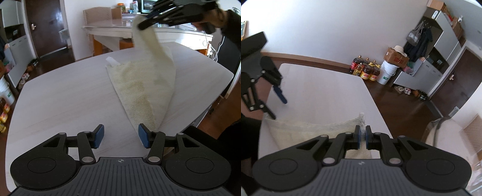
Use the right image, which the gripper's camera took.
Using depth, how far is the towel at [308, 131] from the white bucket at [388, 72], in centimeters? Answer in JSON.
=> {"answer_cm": 199.6}
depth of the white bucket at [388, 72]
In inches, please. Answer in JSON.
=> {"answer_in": 79.9}
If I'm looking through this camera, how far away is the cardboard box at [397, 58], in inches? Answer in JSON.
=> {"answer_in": 72.5}
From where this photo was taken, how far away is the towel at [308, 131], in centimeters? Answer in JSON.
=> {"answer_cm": 23.9}
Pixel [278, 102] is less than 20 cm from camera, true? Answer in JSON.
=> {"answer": false}
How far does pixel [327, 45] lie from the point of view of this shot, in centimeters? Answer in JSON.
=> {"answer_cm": 159.6}
